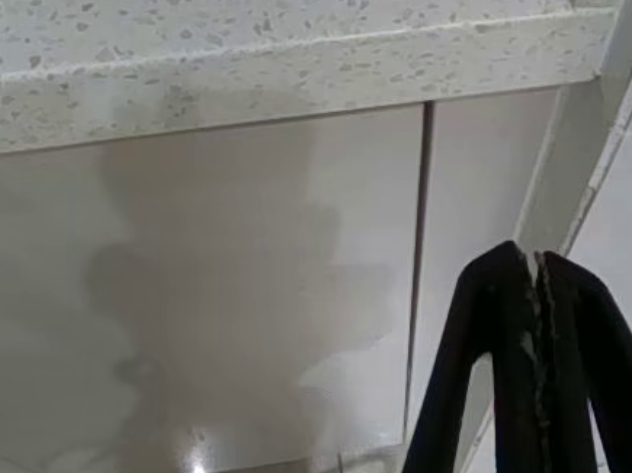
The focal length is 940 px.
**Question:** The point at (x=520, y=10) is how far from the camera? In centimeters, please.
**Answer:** About 27.7 cm.

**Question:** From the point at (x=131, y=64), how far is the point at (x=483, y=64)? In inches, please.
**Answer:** About 4.1 in.

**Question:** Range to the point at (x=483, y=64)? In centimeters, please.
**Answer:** About 29.3 cm.

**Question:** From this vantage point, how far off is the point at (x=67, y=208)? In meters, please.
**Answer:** About 0.379 m.

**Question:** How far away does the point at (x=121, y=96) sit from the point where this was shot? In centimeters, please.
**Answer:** About 29.3 cm.

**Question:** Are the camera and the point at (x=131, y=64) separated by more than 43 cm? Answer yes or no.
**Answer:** No.

